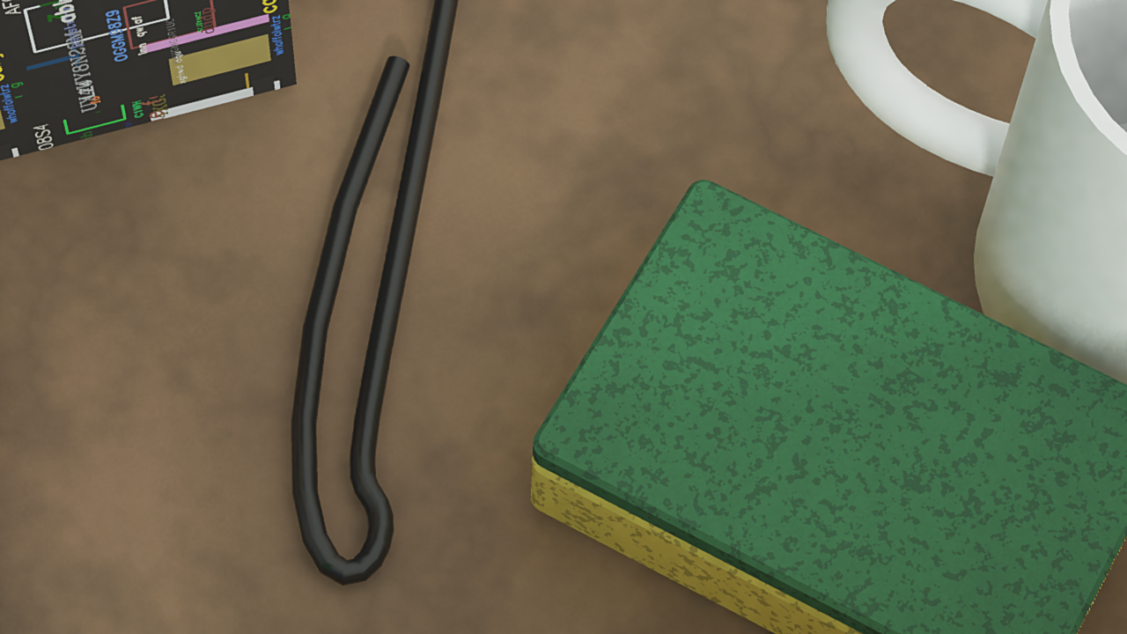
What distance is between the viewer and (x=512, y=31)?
0.577m

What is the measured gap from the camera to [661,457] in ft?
1.670

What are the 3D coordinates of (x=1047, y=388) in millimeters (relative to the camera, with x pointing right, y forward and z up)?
(83, 517, -12)

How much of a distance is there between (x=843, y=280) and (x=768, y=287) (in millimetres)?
13

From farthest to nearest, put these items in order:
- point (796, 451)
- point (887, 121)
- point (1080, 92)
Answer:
point (887, 121)
point (796, 451)
point (1080, 92)

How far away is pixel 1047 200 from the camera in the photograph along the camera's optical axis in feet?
1.649

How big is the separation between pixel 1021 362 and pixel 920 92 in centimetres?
5.5

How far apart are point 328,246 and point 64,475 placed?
6.3cm

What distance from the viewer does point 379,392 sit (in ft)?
1.762

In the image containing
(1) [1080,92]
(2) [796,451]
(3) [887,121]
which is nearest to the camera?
(1) [1080,92]

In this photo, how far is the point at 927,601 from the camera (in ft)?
1.635

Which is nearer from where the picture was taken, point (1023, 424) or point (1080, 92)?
point (1080, 92)

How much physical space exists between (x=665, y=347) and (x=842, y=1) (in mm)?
67

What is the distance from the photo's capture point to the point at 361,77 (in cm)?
57.1

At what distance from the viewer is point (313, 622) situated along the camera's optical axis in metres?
0.521

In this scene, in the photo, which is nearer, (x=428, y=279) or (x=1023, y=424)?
(x=1023, y=424)

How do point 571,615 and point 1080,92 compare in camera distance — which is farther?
point 571,615

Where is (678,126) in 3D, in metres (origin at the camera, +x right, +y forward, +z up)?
(0.022, 0.568, 0.036)

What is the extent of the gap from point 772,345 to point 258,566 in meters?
0.097

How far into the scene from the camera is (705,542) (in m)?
0.504

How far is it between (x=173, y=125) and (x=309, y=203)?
3.1 cm

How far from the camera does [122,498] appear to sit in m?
0.531

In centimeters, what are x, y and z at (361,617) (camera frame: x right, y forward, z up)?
(-3.5, 52.2, -5.2)
